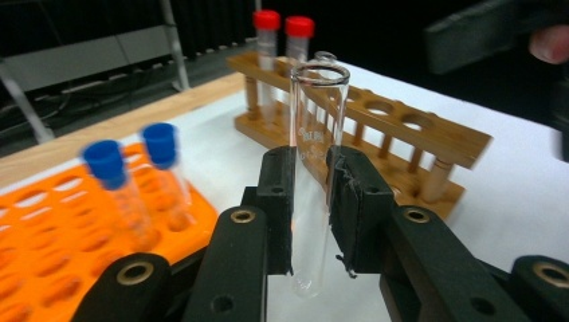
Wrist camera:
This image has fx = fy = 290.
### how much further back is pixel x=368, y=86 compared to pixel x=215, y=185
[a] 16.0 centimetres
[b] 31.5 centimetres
[a] 16.0 centimetres

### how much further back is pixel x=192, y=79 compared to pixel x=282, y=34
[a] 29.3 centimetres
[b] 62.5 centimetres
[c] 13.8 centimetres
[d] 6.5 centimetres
[b] 62.5 centimetres

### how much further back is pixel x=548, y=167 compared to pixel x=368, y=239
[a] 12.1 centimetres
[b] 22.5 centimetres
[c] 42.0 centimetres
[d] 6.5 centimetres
[b] 22.5 centimetres

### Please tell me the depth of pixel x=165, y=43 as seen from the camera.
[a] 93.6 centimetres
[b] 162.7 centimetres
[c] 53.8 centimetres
[b] 162.7 centimetres

